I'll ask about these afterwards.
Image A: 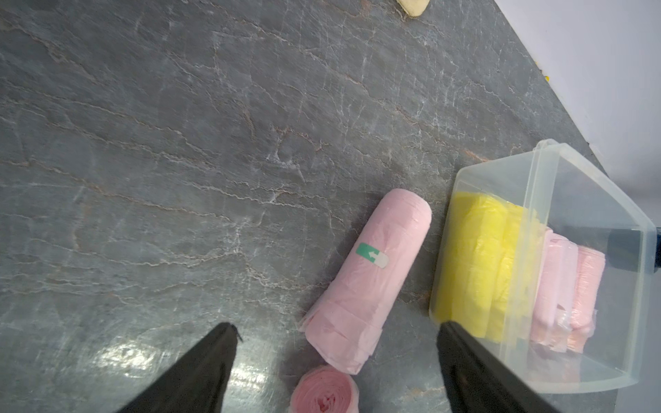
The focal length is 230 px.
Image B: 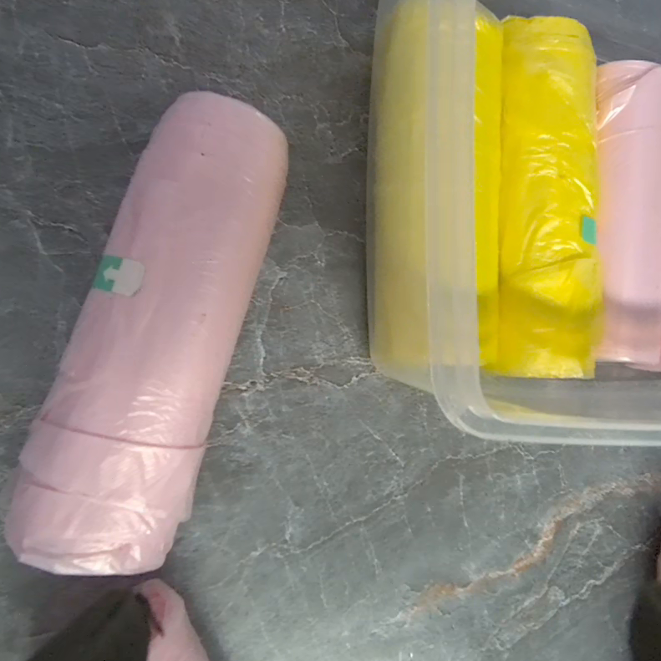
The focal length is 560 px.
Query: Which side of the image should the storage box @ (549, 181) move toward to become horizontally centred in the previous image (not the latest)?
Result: left
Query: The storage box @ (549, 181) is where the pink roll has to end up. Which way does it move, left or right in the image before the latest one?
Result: right
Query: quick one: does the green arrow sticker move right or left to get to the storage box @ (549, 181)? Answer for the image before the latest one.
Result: right
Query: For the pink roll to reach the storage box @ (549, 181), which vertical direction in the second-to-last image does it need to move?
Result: up
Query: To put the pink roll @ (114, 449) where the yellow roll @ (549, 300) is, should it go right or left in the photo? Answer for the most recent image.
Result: right
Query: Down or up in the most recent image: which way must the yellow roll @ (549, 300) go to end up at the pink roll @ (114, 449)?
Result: down
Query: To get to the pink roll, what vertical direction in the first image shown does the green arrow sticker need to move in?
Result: down
